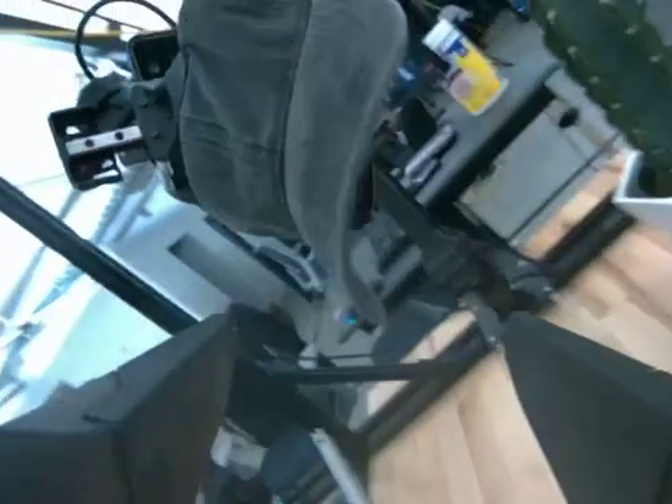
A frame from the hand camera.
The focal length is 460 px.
Input: The point at (275, 368) or the point at (31, 84): which one is farther away from the camera?
Output: point at (31, 84)
Input: What's the distance to the point at (578, 119) from the camera position? [cm] Digits only.
Output: 123.9
Input: Camera distance of the point at (588, 373)? [cm] Digits only.
Output: 7.8
Input: Is the point at (2, 471) further away from the camera than the point at (436, 262)?
Output: no
Input: Along the viewing direction, how far away is the point at (443, 437)? [cm] Digits only.
Output: 65.1
